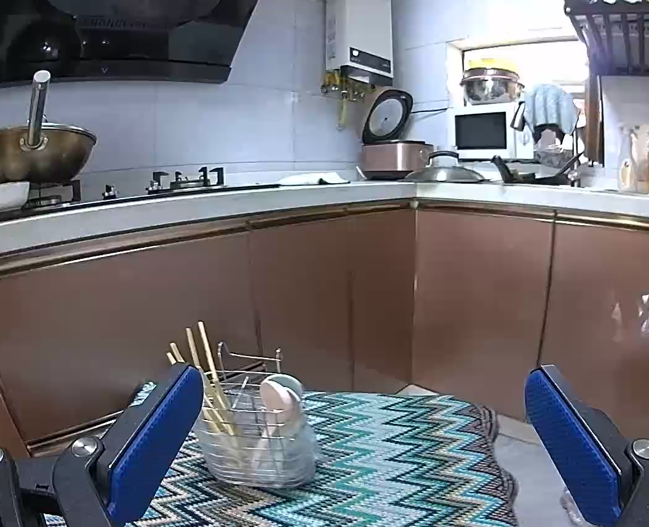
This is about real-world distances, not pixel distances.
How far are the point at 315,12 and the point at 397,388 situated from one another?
1580mm

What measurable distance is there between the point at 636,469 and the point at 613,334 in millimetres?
973

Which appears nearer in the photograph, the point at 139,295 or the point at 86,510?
the point at 86,510

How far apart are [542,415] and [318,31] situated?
1.724m

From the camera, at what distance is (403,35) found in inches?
63.68

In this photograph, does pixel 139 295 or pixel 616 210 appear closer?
pixel 139 295

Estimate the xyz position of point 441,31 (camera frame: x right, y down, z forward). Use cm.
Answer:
(52.8, -109.7, 148.5)

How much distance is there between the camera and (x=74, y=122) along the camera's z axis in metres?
0.906

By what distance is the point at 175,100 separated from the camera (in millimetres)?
1119

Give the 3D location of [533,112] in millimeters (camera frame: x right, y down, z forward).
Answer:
(690, -512, 1062)

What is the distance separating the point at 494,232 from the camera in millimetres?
973

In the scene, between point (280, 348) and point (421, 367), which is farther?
point (421, 367)

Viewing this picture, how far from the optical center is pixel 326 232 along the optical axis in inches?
35.91

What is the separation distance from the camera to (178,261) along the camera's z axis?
0.665 m

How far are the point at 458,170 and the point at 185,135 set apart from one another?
90.9 cm

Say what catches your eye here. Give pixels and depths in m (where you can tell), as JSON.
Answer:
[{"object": "wire basket", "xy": [258, 444]}, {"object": "zigzag cloth", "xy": [356, 515], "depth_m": 0.359}]

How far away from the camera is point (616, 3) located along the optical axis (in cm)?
54.1

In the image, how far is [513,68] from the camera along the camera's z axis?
1.313 meters
